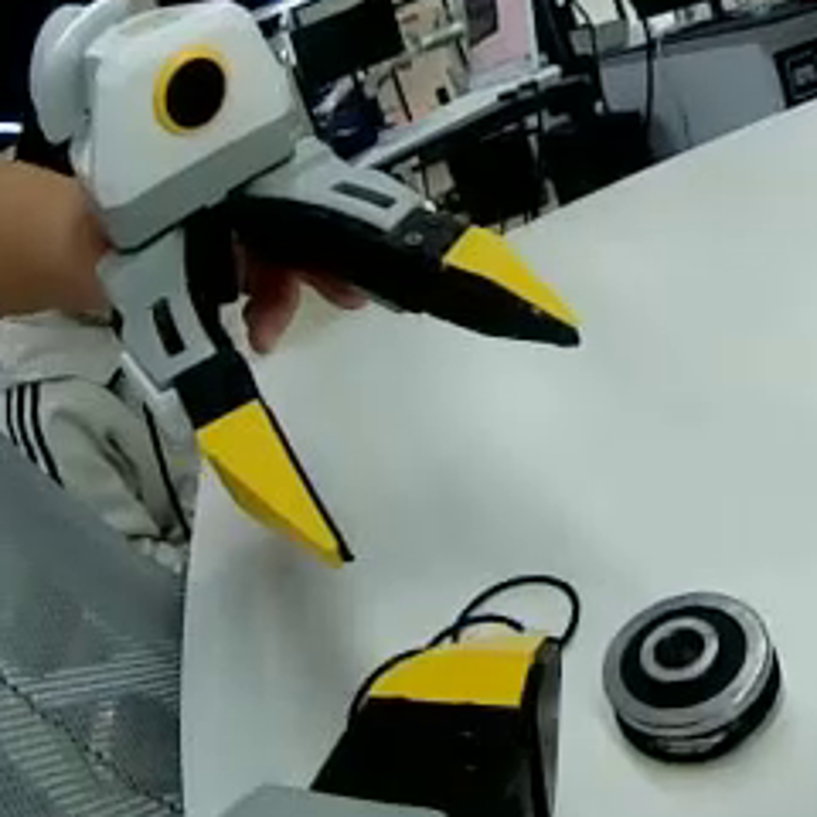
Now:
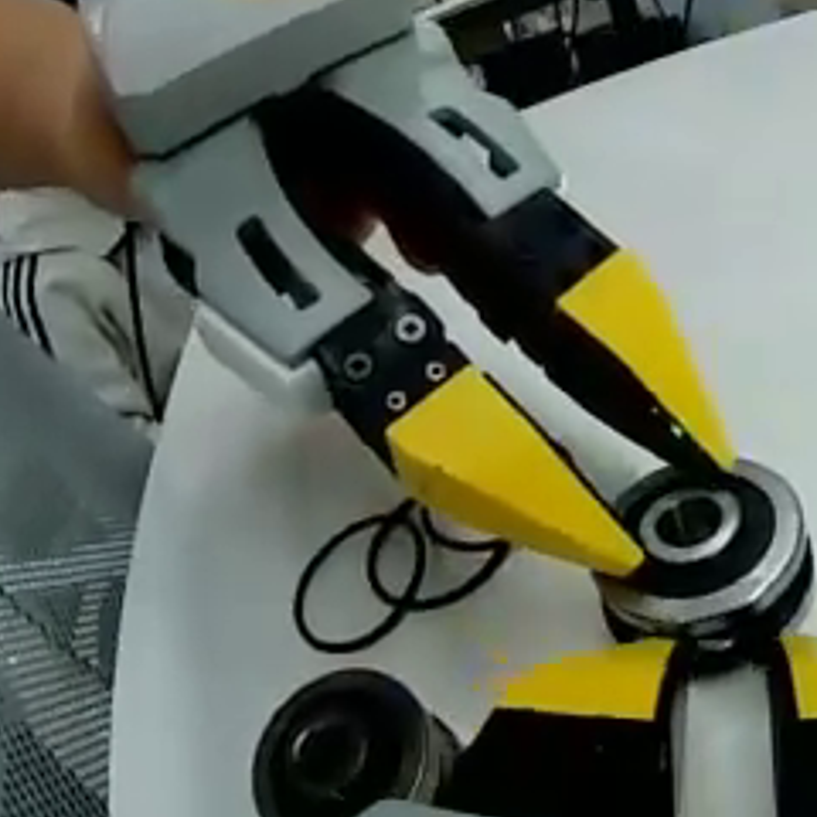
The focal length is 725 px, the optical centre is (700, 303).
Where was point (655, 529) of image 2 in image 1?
[653, 654]
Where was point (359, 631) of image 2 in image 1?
hidden
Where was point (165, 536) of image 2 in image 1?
[211, 661]
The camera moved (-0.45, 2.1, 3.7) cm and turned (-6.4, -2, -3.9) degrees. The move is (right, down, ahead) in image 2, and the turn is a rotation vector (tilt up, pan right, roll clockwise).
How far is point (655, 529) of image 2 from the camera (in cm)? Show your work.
In image 1: (653, 654)
Lens distortion: too large to triangulate
Depth ≈ 13.1 cm
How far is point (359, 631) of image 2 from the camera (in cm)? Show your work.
In image 1: hidden, so can't triangulate
Depth ≈ 14.8 cm
